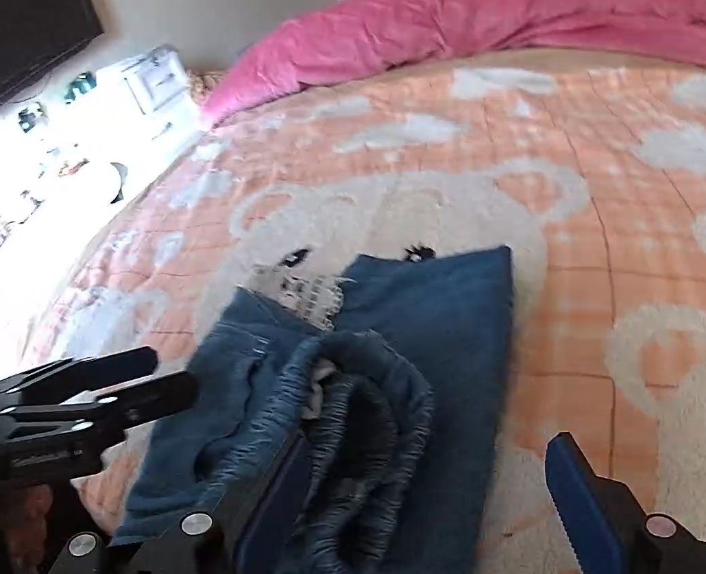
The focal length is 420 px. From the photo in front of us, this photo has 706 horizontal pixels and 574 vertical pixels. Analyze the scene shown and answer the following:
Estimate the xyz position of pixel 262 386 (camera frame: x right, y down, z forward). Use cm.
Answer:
(-4.4, 4.6, 19.3)

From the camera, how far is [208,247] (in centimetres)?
45.4

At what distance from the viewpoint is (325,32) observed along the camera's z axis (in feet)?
2.73

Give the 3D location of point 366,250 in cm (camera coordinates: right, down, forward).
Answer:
(1.0, -2.9, 33.2)

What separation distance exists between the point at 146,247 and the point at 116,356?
13.99 inches

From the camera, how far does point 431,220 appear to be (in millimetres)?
328

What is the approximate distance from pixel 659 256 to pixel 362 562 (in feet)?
0.78

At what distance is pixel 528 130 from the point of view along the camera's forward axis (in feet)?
1.24

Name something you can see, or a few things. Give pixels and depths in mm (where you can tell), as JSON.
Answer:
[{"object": "gathered elastic waistband", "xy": [349, 449], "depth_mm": 153}, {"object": "dark wall screen", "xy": [18, 55]}]

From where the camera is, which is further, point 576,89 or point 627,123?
point 576,89

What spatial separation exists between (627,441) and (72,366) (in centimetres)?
30.1

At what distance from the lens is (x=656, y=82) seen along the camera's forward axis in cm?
38.6

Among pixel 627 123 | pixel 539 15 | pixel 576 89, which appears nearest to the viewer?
pixel 627 123

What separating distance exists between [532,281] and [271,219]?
29.0cm

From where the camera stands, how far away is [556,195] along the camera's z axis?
0.29 meters

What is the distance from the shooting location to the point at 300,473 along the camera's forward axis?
97mm

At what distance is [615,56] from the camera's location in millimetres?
527

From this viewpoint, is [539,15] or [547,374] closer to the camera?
[547,374]
